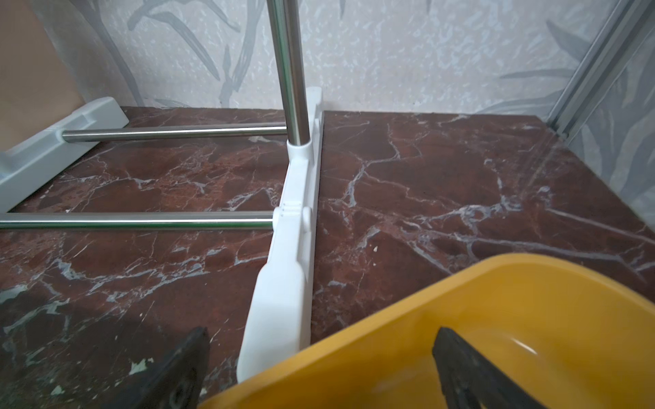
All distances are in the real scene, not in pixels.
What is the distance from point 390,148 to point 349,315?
22.9 cm

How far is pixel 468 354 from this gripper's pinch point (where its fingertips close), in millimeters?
52

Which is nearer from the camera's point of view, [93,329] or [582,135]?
[93,329]

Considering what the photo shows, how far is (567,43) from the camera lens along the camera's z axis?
331mm

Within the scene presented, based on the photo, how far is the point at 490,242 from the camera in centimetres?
20.9

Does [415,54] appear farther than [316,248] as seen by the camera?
Yes

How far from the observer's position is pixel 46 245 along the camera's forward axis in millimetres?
237

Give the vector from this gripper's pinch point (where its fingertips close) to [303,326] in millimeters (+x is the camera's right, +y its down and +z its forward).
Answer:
(-11, 15, 41)

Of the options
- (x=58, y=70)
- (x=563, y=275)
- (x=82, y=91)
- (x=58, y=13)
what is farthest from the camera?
(x=82, y=91)

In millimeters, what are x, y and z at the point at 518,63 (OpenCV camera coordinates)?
(308, -206, 355)

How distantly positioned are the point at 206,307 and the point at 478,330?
0.198 metres

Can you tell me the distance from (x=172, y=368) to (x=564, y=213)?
1.084ft

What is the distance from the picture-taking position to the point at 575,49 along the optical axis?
0.333 m

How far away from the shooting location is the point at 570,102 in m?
0.354

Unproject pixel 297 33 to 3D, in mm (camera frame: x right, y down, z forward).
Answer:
(-17, -119, 170)

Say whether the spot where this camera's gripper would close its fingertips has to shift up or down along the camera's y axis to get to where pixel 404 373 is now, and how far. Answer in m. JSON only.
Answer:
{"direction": "down", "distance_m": 0.045}

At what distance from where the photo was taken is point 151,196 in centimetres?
28.2

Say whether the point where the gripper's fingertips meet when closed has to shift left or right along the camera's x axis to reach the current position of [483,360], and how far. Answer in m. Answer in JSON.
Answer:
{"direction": "right", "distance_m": 0.052}

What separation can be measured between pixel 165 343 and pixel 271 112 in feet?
1.205

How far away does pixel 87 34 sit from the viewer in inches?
17.15

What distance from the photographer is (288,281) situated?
0.145 meters

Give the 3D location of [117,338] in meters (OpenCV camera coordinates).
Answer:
(-0.151, 0.092, 0.171)

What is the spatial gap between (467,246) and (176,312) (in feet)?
0.827

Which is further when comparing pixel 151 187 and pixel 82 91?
pixel 82 91

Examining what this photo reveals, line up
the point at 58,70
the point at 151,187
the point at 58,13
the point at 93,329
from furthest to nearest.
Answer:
the point at 58,13 > the point at 58,70 > the point at 151,187 > the point at 93,329

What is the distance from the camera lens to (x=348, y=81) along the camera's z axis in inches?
16.28

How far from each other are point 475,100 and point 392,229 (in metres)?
0.323
